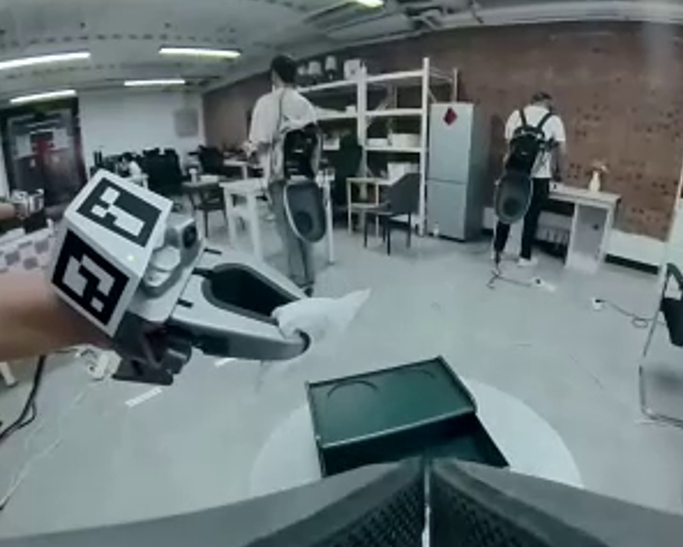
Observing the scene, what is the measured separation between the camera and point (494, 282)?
325.8cm

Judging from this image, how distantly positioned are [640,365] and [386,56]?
18.678 ft

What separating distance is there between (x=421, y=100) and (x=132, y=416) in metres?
5.167

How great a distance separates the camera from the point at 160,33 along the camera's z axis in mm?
5564

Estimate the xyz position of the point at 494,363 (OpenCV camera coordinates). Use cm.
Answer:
(98.4, 59.4, 207.5)

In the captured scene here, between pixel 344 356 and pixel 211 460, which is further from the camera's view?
pixel 344 356

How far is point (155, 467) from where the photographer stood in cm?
161.4

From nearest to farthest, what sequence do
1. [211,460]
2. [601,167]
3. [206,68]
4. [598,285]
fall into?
1. [211,460]
2. [598,285]
3. [601,167]
4. [206,68]

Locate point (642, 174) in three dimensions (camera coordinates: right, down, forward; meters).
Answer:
(3.560, -1.273, 3.159)

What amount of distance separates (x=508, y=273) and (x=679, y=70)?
10.712 ft

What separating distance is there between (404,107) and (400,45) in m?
1.094

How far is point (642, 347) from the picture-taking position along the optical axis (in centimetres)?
191.8

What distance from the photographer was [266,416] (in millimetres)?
1923

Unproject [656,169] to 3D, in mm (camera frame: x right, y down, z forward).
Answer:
(3668, -1318, 3022)

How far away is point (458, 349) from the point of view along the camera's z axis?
7.505ft

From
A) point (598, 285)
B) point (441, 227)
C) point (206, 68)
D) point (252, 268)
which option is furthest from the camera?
point (206, 68)

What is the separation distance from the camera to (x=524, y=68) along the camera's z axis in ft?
12.668

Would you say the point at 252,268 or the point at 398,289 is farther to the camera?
the point at 398,289

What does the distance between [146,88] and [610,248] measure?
9.838 meters

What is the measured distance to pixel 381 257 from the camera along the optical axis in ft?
13.693

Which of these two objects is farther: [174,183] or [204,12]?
[174,183]

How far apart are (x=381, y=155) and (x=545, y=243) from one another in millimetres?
2800

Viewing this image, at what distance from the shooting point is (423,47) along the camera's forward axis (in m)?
4.798
